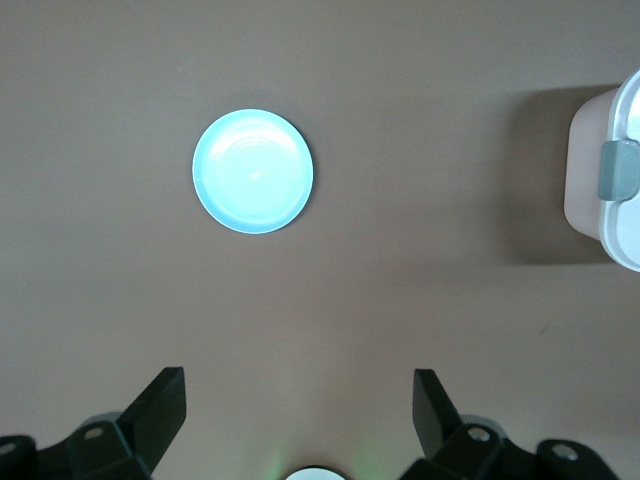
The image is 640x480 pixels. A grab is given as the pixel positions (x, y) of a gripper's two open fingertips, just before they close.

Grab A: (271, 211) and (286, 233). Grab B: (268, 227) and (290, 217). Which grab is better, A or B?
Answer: A

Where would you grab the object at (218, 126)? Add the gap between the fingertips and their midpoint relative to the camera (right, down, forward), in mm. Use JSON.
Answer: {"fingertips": [[265, 144], [296, 108]], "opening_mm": 71, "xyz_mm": [-64, -176, 581]}

